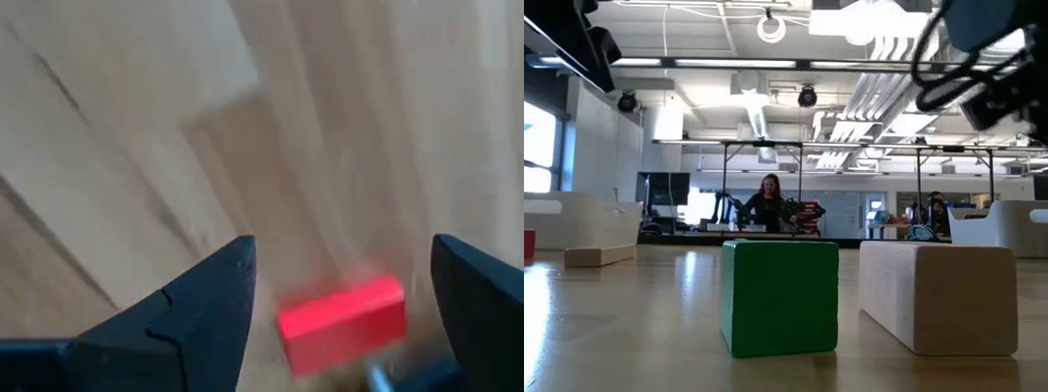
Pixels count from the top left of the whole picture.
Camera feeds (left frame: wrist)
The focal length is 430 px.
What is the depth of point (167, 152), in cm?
15.0
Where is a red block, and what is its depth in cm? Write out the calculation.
Pixel: (342, 321)
Edges: (283, 343), (406, 306)
Apparent size = √((406 - 283)² + (343 - 306)²) = 128 px
Physical size ≈ 6.1 cm
Depth = focal length · physical size / apparent size = 430 · 6.1 / 128 = 20.5 cm
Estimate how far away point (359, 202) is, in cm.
18.8
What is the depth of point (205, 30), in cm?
13.6
